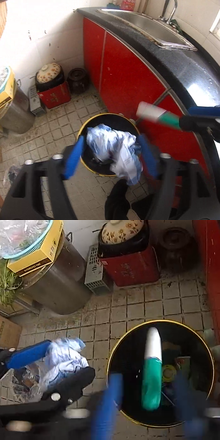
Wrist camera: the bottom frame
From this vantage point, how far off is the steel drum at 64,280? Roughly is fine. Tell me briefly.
0.96 m.
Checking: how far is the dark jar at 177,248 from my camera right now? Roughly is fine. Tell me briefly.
The dark jar at 177,248 sits about 0.81 m away.
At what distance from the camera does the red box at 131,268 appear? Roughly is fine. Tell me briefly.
Roughly 0.91 m from the viewpoint.
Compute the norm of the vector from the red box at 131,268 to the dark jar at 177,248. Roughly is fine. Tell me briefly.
Straight line: 0.24 m.
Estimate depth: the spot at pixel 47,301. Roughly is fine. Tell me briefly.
Roughly 1.05 m.
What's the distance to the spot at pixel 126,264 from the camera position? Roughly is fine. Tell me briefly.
That's 0.89 m.
